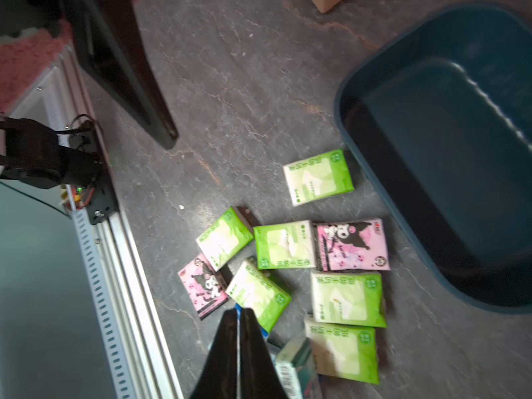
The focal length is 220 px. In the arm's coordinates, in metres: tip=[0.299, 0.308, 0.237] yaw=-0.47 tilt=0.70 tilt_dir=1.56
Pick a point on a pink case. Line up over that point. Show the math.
Pink case: pixel (351, 241)
Where the gripper would land: (236, 322)
Gap right in the picture: about 0.066 m
Gap up in the picture: about 0.026 m
Picture right, in the arm's axes = (cos(yaw), sin(yaw)) = (cos(-0.47), sin(-0.47)) = (0.892, -0.453)
Picture up, in the arm's axes = (-sin(yaw), cos(yaw)) = (0.453, 0.892)
Move = gap right * picture right + gap up * picture up = 0.066 * (0.892, -0.453) + 0.026 * (0.453, 0.892) = (0.071, -0.007) m
New position = tip + move = (0.299, 0.308) + (0.071, -0.007) = (0.370, 0.301) m
Length of the move = sqrt(0.071^2 + (-0.007)^2) = 0.071 m
Lined up already (within 0.02 m)? 0.071 >= 0.02, so no
